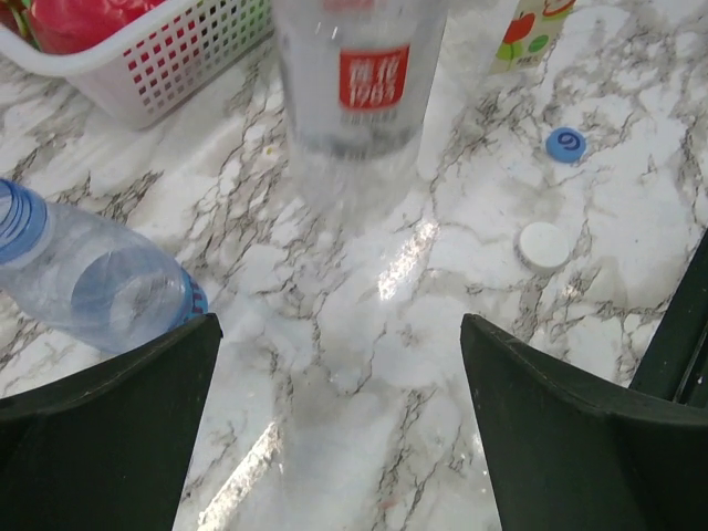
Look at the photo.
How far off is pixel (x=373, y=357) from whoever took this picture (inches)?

Approximately 11.7 in.

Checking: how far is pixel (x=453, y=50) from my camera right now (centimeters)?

Around 41.1 cm.

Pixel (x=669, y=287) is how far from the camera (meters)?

Looks like 0.326 m.

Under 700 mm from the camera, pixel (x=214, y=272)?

Yes.

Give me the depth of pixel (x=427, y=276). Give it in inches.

It's about 12.7 in away.

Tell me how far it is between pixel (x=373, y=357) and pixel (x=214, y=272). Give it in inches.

Around 5.2 in.

